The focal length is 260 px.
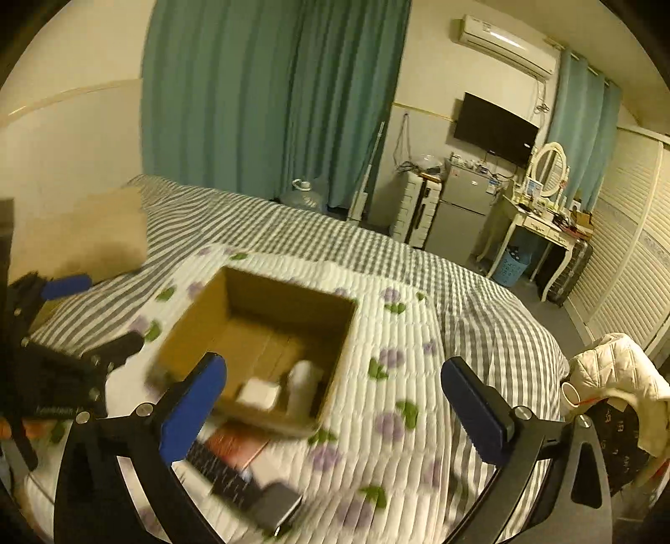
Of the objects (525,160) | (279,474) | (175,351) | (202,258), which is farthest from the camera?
(525,160)

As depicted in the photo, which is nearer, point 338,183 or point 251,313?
point 251,313

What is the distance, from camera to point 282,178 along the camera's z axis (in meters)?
2.39

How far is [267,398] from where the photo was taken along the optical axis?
332 millimetres

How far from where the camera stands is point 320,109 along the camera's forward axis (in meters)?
1.99

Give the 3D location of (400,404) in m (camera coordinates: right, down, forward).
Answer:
(0.094, 0.177, 0.332)

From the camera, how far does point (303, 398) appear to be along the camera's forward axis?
0.34m

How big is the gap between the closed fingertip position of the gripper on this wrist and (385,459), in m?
0.25

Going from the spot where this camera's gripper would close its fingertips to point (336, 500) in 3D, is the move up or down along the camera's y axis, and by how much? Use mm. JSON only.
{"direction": "down", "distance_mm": 225}

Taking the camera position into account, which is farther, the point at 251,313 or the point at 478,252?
the point at 478,252

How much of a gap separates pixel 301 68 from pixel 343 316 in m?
2.40

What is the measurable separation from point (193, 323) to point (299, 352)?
17.9 cm

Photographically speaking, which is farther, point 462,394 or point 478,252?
point 478,252

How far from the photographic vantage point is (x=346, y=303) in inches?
14.89

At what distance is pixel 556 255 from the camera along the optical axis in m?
1.76

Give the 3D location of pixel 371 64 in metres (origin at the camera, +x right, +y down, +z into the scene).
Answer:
(0.322, -1.888, 1.647)

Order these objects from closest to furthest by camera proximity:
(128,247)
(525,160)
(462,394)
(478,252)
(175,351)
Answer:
(462,394) < (175,351) < (128,247) < (525,160) < (478,252)

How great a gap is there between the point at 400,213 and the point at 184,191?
155.2cm

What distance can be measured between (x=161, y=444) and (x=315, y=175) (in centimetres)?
257.4

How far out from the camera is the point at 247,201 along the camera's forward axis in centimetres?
73.4

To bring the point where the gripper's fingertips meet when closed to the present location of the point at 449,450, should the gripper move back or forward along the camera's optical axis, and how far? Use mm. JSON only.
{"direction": "forward", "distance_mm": 110}

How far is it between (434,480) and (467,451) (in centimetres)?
5.5

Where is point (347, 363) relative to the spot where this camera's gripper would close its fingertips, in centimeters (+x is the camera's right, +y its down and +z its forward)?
(2.0, 9.8, 27.9)

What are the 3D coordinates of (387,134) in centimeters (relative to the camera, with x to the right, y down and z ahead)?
(46.3, -127.5, 195.7)

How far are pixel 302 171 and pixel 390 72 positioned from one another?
130.0 centimetres

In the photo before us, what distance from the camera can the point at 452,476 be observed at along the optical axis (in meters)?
0.21

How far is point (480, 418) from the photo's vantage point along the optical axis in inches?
2.76
